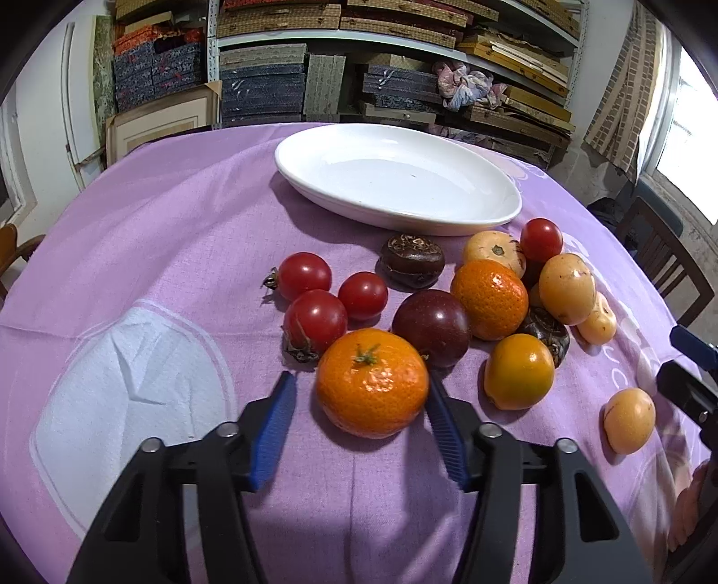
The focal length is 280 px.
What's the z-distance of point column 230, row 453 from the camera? 6.7 cm or so.
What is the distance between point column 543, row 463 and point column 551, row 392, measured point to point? Straight line: 9.9 cm.
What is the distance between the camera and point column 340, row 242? Approximately 20.1 cm.
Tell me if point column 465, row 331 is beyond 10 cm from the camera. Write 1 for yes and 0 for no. 1
